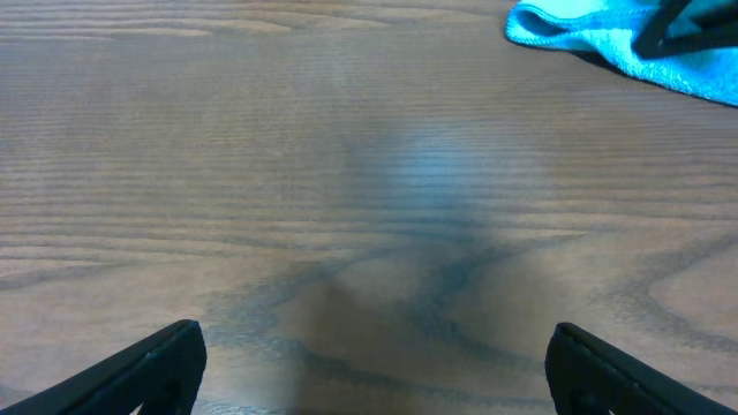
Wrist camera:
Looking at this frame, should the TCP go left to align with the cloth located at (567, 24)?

nope

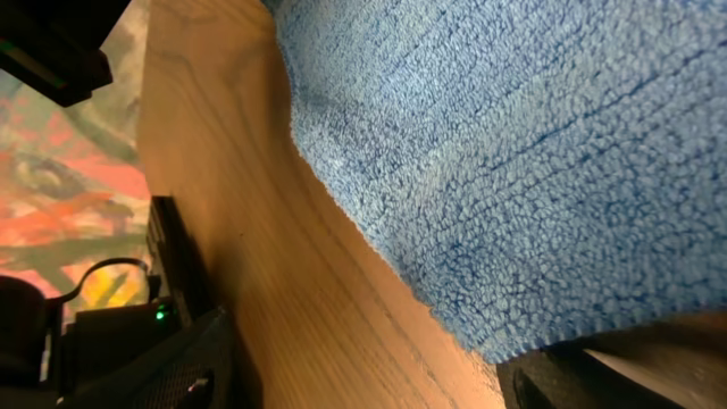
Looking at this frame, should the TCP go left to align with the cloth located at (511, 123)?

nope

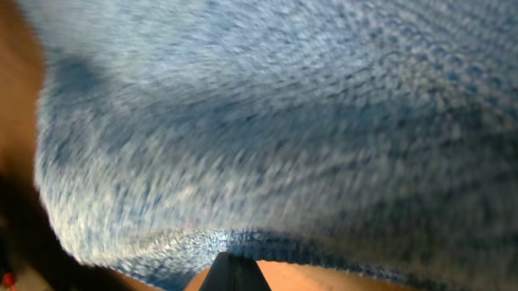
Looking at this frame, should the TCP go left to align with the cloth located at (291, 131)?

nope

